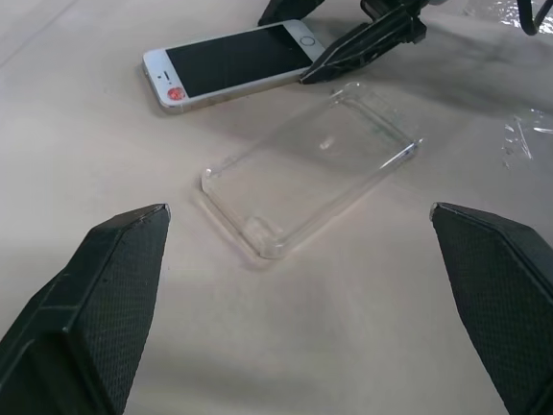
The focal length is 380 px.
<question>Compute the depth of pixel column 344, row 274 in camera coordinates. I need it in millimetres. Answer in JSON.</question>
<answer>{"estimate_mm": 170}</answer>
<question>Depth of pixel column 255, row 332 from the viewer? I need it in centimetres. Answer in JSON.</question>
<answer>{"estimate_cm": 15.3}</answer>
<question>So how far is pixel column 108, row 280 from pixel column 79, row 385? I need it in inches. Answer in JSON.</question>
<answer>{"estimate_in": 0.7}</answer>
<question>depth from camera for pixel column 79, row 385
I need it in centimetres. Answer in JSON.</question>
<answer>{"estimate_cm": 6.1}</answer>
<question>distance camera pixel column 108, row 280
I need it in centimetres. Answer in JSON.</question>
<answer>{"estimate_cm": 6.6}</answer>
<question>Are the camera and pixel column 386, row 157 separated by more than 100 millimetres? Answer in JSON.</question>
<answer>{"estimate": true}</answer>
